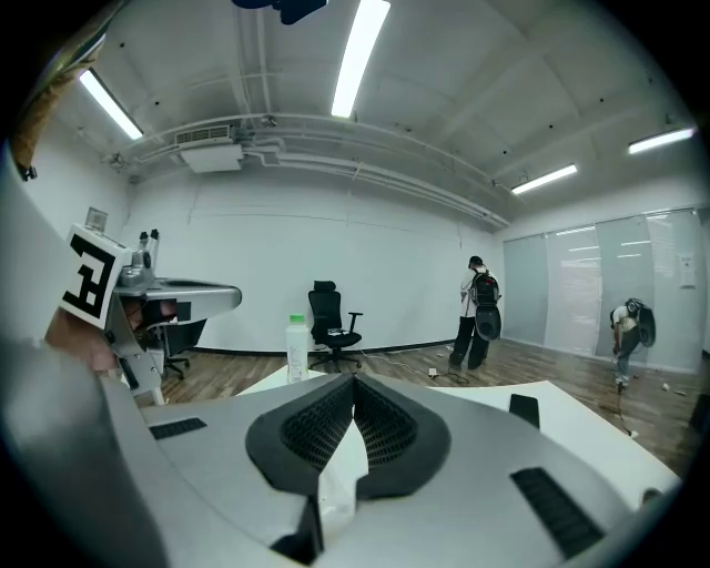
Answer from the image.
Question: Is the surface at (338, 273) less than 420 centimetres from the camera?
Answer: yep

